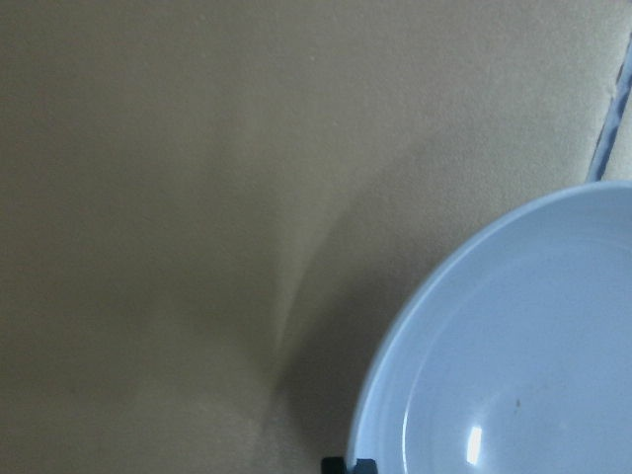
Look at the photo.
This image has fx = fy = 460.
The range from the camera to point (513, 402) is 19.1 centimeters.
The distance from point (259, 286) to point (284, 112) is 5.8 centimeters.
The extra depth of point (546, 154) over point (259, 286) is 3.3 centimeters.
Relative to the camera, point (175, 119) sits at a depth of 13.7 centimeters.
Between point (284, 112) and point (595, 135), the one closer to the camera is point (284, 112).
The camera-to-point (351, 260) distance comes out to 16.6 centimeters.
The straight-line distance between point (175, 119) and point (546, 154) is 14.6 centimeters.
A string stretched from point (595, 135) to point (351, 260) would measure 12.3 centimeters.
